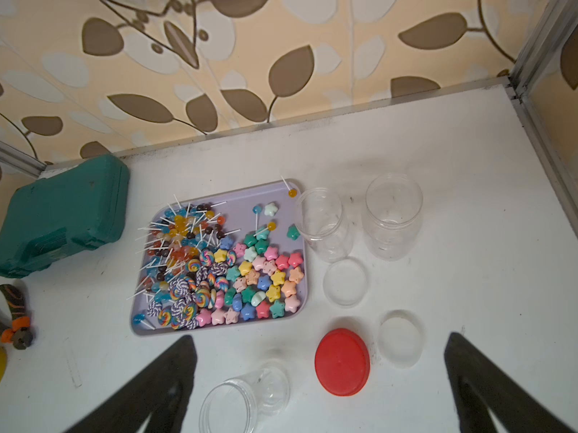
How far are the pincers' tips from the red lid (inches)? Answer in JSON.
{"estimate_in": 9.5}
